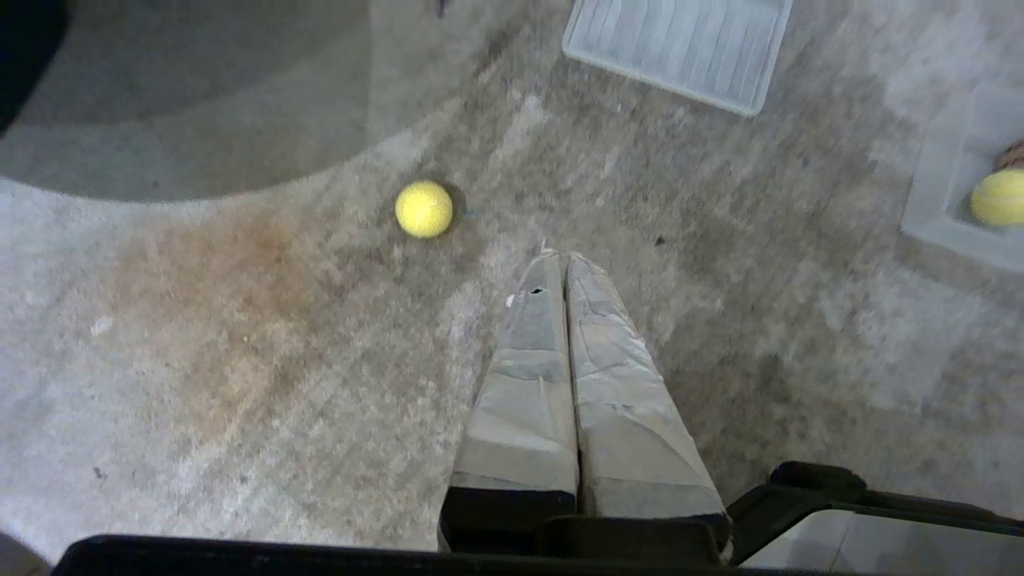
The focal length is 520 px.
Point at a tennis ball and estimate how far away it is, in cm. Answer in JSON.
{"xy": [425, 201], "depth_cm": 59.4}
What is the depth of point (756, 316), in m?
0.646
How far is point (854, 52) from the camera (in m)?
0.693
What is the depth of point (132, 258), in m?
0.634
